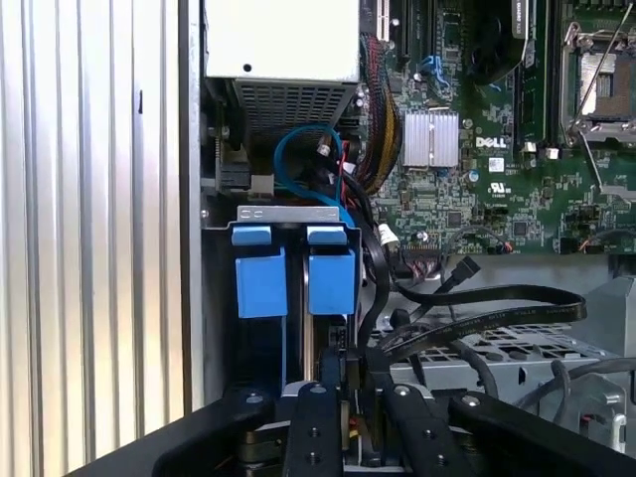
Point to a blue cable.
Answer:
[297,148]

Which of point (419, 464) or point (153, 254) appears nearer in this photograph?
point (419, 464)

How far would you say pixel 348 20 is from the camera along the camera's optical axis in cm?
15.9

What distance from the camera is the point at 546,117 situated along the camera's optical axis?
29.5cm

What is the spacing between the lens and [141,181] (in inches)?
12.16

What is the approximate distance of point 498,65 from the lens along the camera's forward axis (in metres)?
0.257

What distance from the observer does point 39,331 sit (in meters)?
0.302

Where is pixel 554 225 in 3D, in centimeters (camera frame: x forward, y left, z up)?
(32.9, -19.9, 1.5)

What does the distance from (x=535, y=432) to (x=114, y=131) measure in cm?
32.7

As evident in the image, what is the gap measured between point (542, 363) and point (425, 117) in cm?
19.0

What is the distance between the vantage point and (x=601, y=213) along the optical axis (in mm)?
333

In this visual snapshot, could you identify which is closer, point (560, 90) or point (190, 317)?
point (190, 317)

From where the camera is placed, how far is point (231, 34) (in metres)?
0.154

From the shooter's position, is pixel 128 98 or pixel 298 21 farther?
pixel 128 98

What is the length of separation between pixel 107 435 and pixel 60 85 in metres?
0.277

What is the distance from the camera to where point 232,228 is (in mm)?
169

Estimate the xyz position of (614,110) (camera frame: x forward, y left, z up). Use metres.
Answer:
(0.325, -0.248, 0.111)

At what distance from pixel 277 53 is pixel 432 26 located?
201 mm
